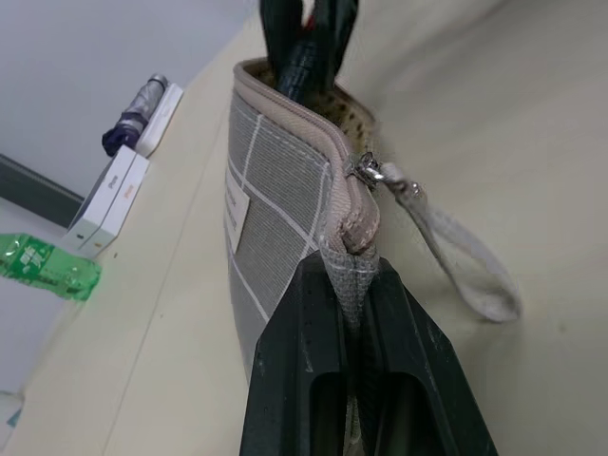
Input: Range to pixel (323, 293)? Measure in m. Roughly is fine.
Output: About 0.07 metres.
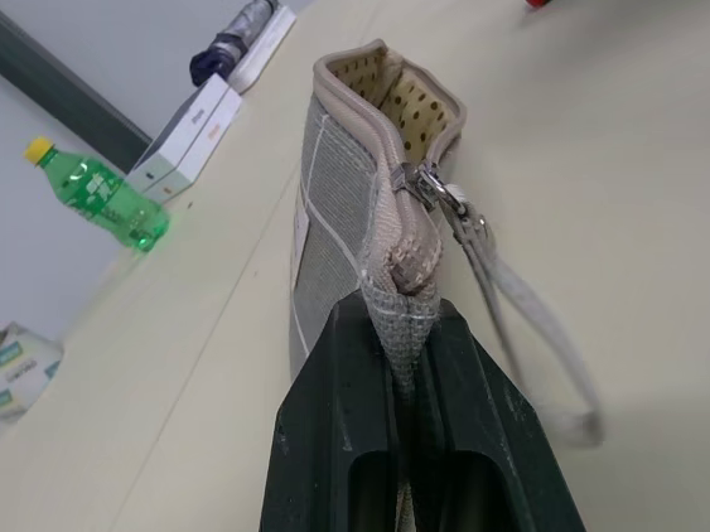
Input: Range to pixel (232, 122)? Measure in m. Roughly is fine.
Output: About 0.61 metres.
